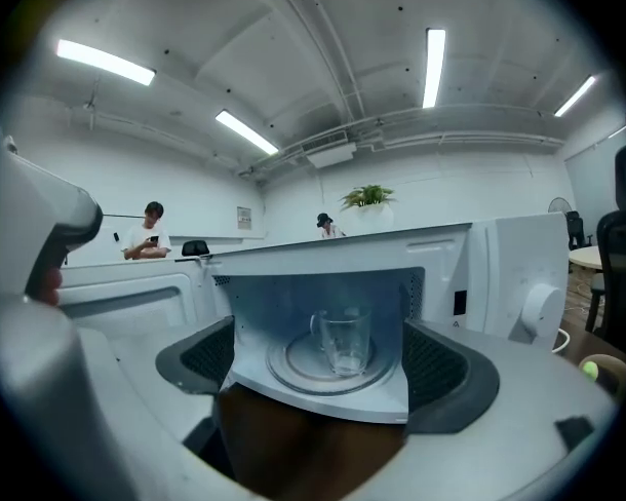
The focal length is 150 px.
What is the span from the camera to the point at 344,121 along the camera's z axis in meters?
2.512

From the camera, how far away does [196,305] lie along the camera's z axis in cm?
21.9

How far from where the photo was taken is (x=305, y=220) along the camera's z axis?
372.1cm

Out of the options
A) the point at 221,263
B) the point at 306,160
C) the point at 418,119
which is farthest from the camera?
the point at 306,160

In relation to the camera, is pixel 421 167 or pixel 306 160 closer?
pixel 421 167

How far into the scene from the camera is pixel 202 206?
8.903 ft

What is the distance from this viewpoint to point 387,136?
262.3 centimetres

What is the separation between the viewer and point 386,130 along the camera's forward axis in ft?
8.515

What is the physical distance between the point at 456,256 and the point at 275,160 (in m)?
3.919

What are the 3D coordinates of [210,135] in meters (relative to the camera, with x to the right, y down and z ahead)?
(-1.969, -2.192, 2.242)

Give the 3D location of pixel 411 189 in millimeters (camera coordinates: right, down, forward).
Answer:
(1972, -1225, 2688)

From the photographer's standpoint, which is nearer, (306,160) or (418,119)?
(418,119)

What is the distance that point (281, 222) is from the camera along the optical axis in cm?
402.0

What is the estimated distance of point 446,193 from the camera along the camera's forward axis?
7.784 feet

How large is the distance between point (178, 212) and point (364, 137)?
378.2cm

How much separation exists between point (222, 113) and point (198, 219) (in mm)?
1979

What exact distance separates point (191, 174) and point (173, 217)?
3.134 ft

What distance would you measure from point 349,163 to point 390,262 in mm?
3729

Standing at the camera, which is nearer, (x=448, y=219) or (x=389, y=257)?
(x=389, y=257)

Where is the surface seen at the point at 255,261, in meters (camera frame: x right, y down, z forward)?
(-0.079, 0.015, 0.206)

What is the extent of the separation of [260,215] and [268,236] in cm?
66.0

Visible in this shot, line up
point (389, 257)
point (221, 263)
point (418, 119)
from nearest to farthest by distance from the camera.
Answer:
1. point (389, 257)
2. point (221, 263)
3. point (418, 119)

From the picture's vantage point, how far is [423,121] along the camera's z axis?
224.9cm
